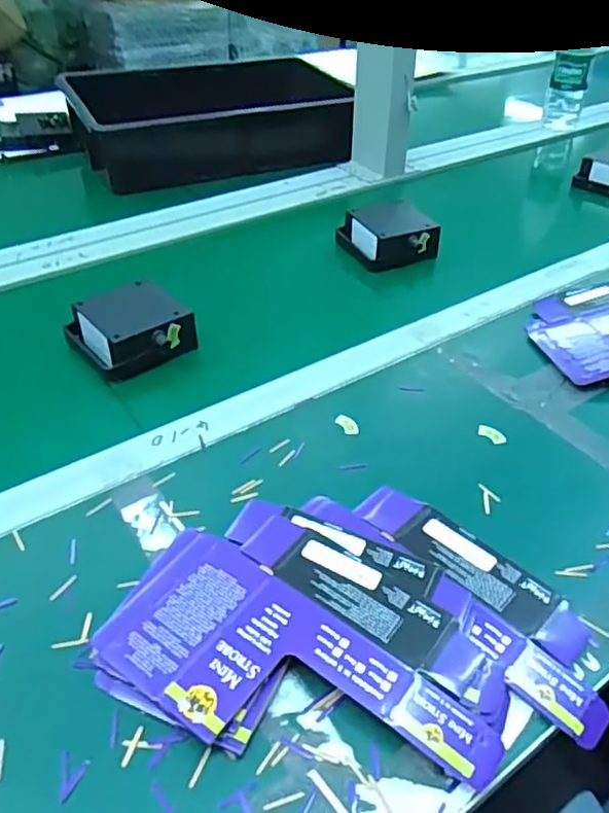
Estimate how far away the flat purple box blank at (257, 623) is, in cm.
37.0
